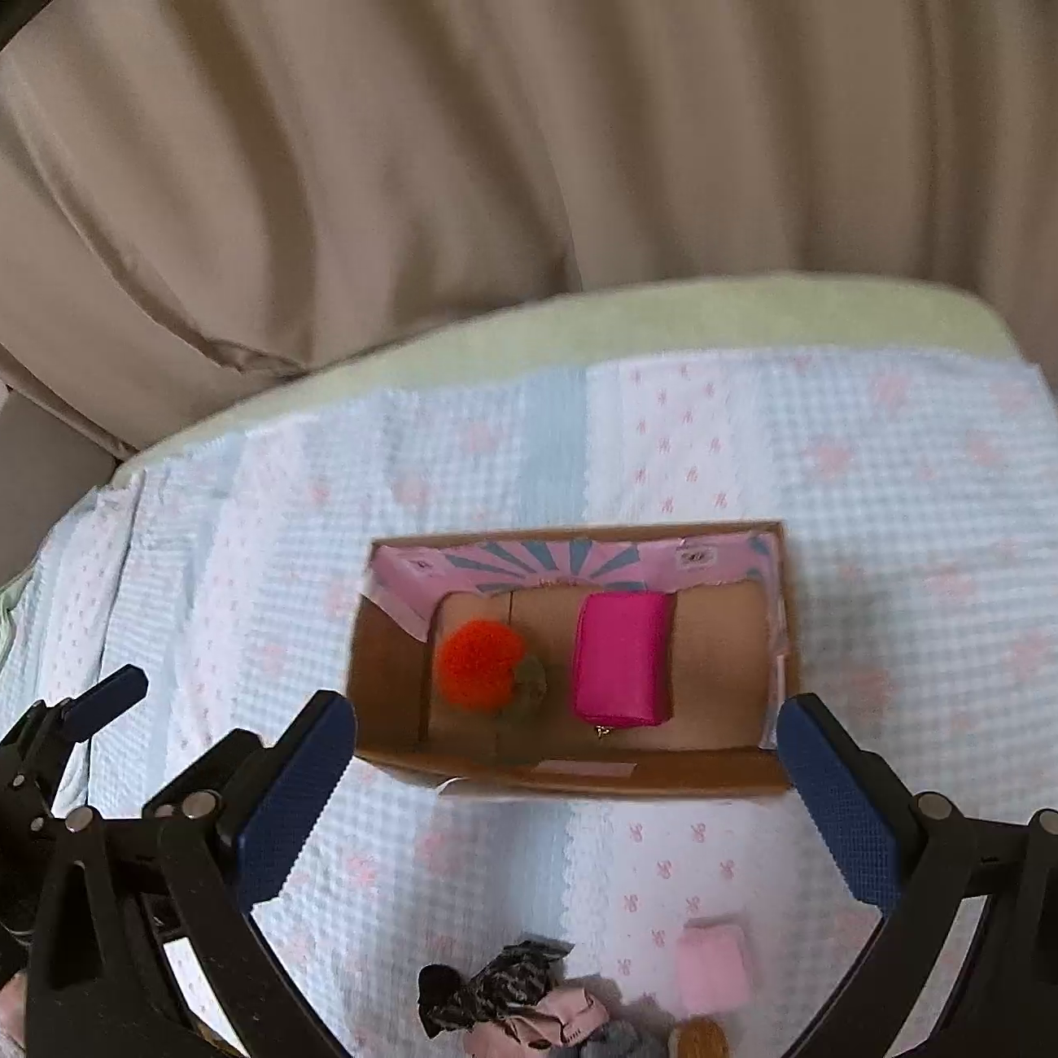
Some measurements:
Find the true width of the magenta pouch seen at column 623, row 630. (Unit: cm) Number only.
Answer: 7.0
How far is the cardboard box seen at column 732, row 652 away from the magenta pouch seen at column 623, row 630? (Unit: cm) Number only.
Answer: 8.8
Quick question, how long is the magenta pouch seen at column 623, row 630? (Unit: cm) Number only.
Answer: 10.1
